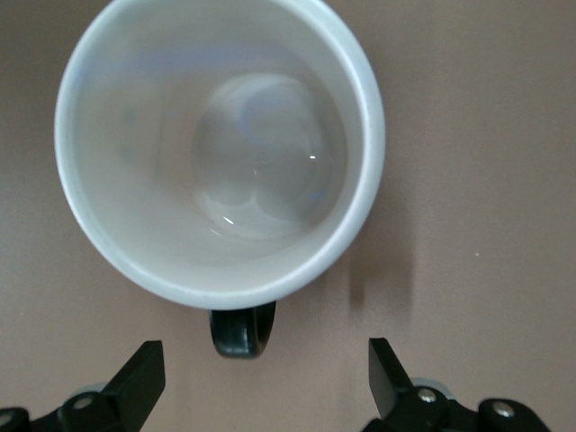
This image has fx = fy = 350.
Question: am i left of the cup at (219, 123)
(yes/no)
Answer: no

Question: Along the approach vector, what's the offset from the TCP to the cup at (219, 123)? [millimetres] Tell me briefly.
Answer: Close to 31 mm.

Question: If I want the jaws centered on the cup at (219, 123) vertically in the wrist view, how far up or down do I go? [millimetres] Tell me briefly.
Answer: Just 106 mm up.

